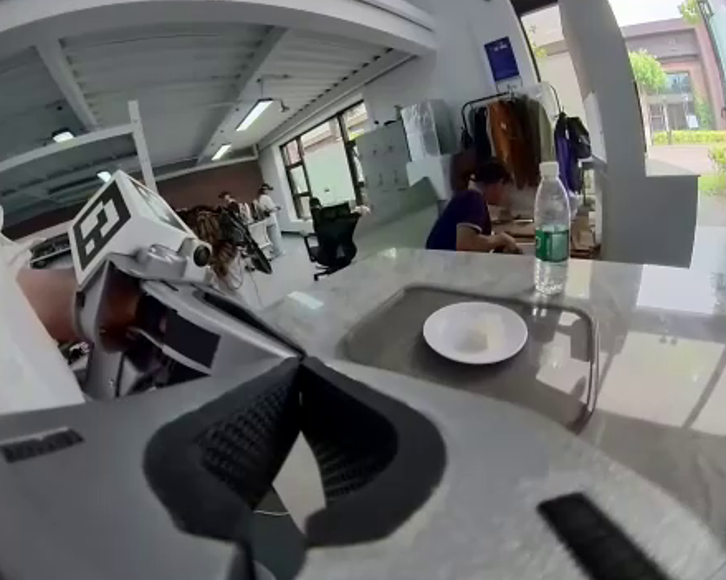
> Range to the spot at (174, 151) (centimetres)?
321.2 cm
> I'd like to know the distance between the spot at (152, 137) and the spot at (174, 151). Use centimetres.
53.9 cm
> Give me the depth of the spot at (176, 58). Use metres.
1.283 m
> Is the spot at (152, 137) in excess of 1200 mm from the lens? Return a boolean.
true
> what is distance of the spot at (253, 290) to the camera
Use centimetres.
243.9 cm
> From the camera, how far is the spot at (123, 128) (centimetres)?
69.9 cm
